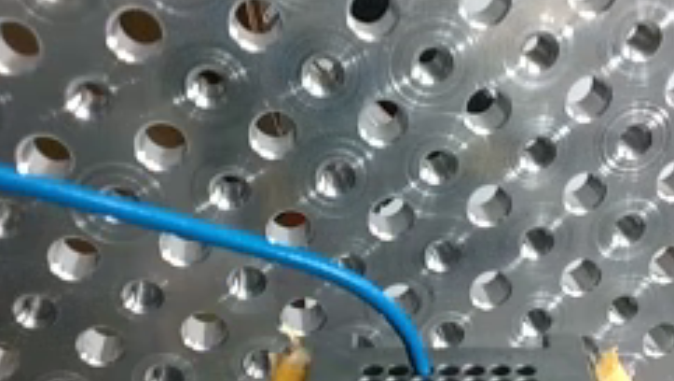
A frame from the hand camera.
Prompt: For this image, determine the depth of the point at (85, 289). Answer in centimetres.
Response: About 16.8 centimetres.

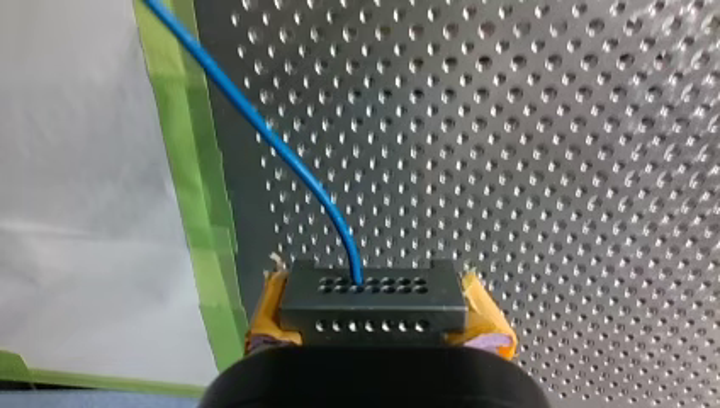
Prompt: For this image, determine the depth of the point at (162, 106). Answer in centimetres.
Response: About 35.8 centimetres.

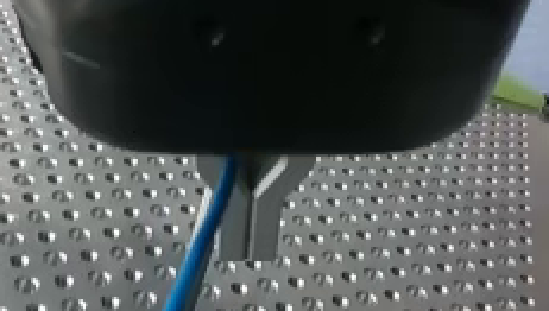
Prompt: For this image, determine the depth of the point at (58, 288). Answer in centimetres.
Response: About 26.2 centimetres.

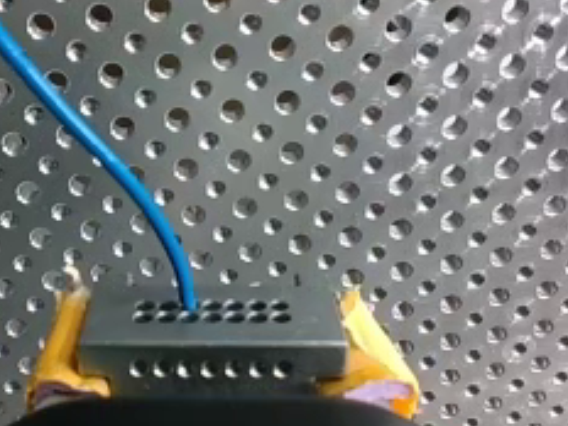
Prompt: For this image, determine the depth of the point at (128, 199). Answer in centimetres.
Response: About 27.6 centimetres.

